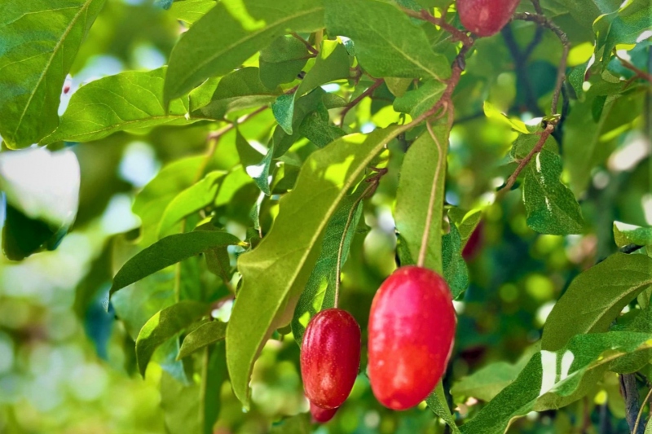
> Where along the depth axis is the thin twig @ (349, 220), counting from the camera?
Seen from the camera, the thin twig @ (349, 220) lies at a depth of 20.7 cm.
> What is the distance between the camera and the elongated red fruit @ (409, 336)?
The camera sees the elongated red fruit @ (409, 336) at a depth of 15.9 cm.
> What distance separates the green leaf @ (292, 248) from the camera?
From the viewpoint of this photo, the green leaf @ (292, 248) is 18.3 cm away.
